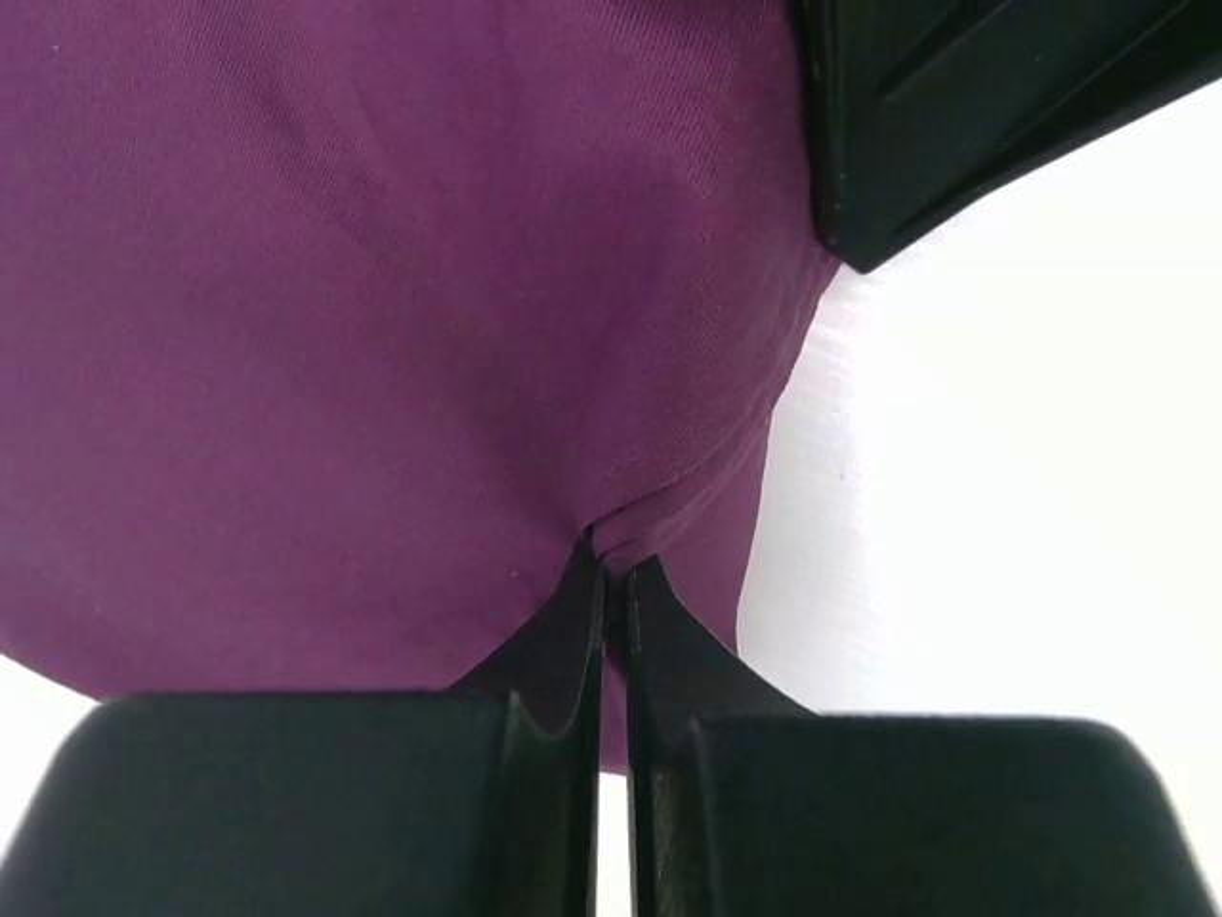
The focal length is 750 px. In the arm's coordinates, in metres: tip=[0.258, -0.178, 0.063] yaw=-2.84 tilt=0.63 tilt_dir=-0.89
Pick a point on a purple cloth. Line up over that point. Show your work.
Purple cloth: at (396, 295)
Where the gripper would land: (626, 554)
Offset right in the image ≈ -0.048 m
Offset up in the image ≈ 0.052 m
Image right, in the arm's axes = (cos(yaw), sin(yaw)) = (cos(-2.84), sin(-2.84)) = (-0.955, -0.297)
Image up, in the arm's axes = (-sin(yaw), cos(yaw)) = (0.297, -0.955)
Move = offset right * image right + offset up * image up = -0.048 * (-0.955, -0.297) + 0.052 * (0.297, -0.955) = (0.061, -0.035) m
Goal = tip + move = (0.258, -0.178) + (0.061, -0.035) = (0.319, -0.213) m
Length of the move = sqrt(0.061^2 + (-0.035)^2) = 0.070 m
Already lined up (within 0.02 m)? 0.070 >= 0.02, so no
